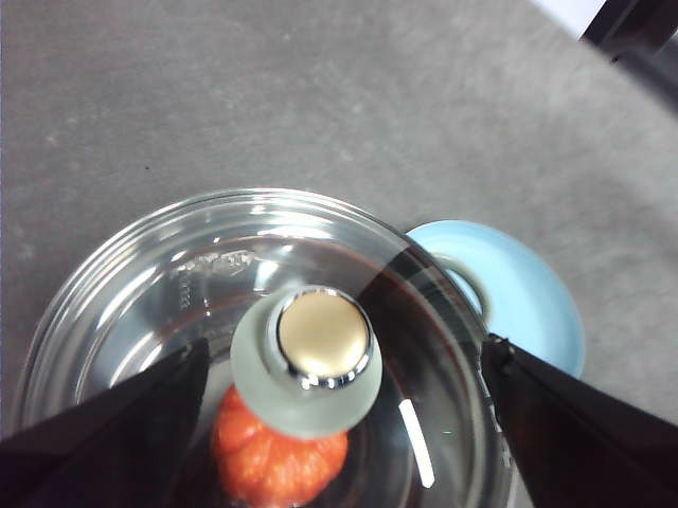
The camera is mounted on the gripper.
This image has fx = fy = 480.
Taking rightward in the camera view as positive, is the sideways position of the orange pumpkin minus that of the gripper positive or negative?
Negative.
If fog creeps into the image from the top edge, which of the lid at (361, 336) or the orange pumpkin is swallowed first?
The lid.
